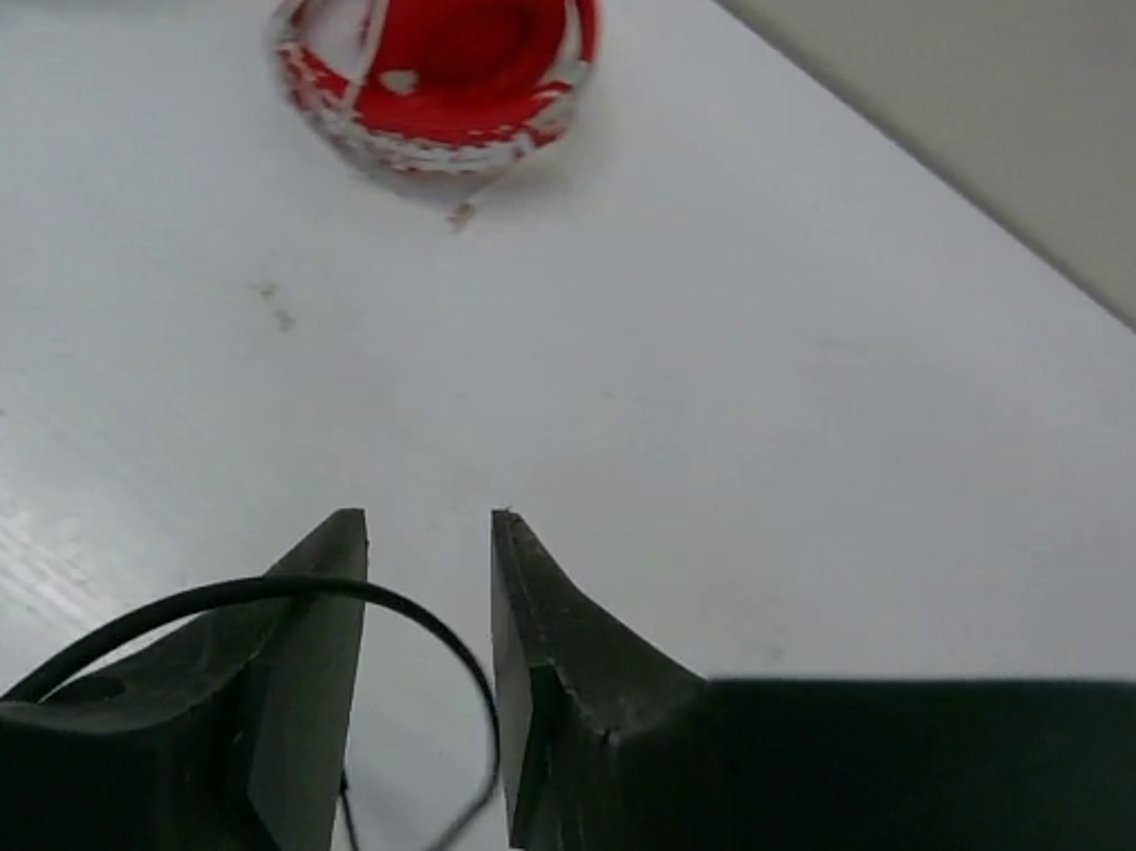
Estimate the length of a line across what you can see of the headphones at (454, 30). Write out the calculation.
Physical size ~ 14.3 cm
Edges: (269, 30), (597, 30)
Apparent size = 597 - 269 = 328 px
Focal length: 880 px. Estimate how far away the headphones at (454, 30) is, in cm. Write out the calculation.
Depth = focal length * physical size / apparent size = 880 * 14.3 / 328 = 38.4 cm
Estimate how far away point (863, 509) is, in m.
0.41
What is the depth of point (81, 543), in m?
0.33
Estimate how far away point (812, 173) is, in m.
0.47
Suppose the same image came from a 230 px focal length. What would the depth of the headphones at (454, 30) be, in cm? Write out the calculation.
Depth = focal length * physical size / apparent size = 230 * 14.3 / 328 = 10.0 cm
